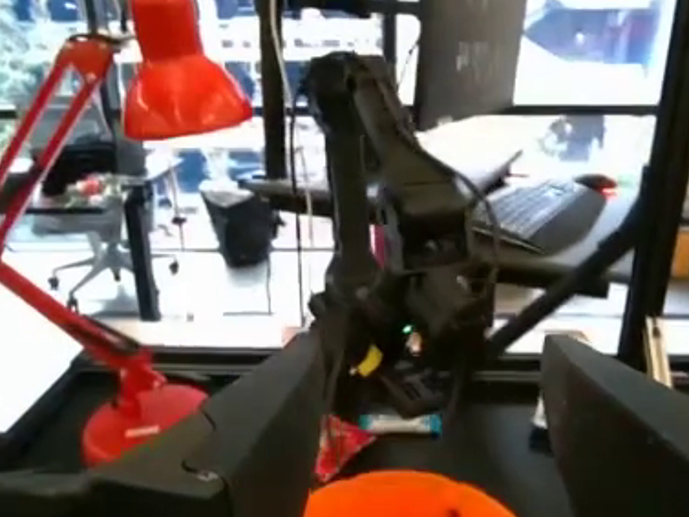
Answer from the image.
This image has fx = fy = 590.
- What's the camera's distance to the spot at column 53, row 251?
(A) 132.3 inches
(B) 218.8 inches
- (A)
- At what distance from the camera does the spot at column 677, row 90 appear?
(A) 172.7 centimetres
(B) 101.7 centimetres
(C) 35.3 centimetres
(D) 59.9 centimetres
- (D)
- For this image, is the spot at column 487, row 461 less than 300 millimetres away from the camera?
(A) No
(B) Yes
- (A)
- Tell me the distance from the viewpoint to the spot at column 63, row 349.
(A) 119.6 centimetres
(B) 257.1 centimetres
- (B)
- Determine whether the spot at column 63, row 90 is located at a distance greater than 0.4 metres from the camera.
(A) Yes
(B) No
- (A)
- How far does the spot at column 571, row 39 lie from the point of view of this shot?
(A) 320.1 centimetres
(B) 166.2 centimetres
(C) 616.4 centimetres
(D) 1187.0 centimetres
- (A)
